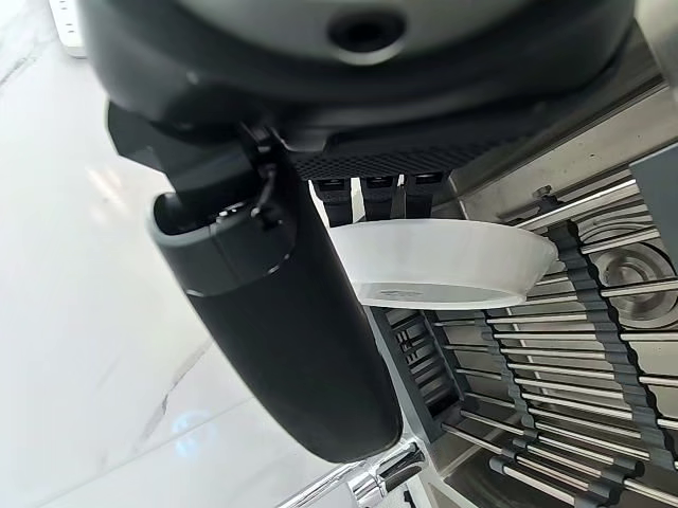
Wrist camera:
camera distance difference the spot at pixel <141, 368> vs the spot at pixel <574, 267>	202 mm.
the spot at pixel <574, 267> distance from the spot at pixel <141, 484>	511 mm.
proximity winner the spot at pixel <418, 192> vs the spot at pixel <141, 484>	The spot at pixel <418, 192>.
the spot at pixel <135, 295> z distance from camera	422 mm.
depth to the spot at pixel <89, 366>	393 mm.
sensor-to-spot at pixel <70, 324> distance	395 mm.
